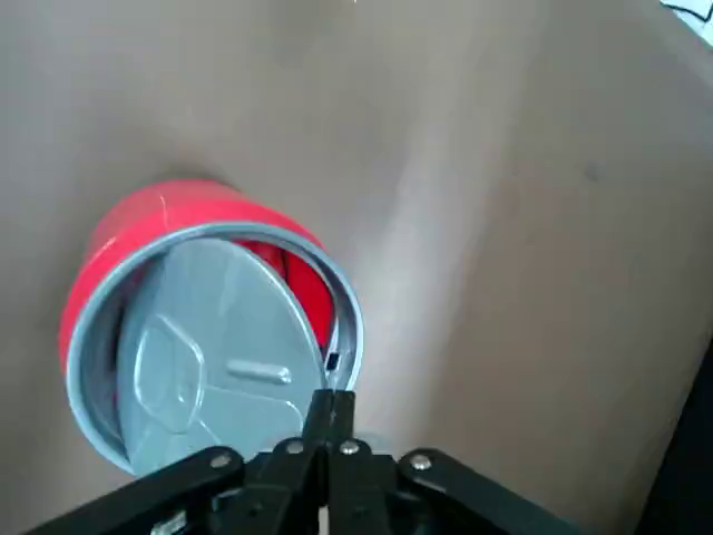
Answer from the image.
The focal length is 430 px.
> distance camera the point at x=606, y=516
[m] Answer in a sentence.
The z-distance from the camera to the point at x=606, y=516 is 0.923 m.
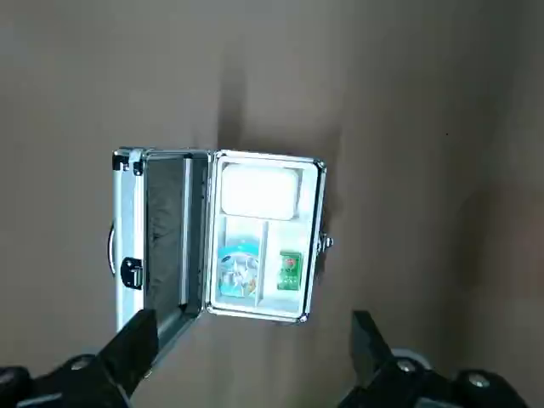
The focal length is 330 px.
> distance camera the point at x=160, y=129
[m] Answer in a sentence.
The z-distance from the camera to the point at x=160, y=129 is 0.584 m.
